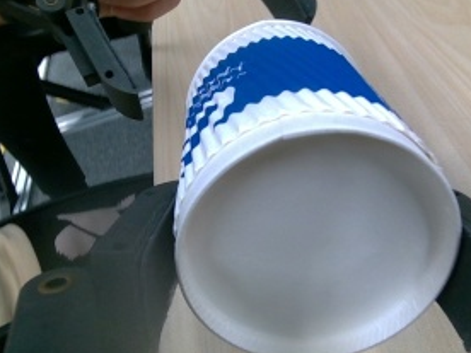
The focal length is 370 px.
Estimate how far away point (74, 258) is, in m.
0.324
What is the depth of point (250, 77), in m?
0.080
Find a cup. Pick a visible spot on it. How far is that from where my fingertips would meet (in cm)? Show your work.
Where the fingertips would meet: pixel (293, 205), depth ≈ 11.2 cm
Cup: pixel (313, 236), depth ≈ 7.3 cm
Ahead = object depth - fingertip depth = 7.3 - 11.2 = -3.9 cm
Right of the fingertips ≈ 0.1 cm
Down from the fingertips ≈ 0.4 cm
Total distance = √(ahead² + right² + down²) = √((-3.9)² + 0.1² + 0.4²) = 3.9 cm
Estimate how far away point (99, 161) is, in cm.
121.3
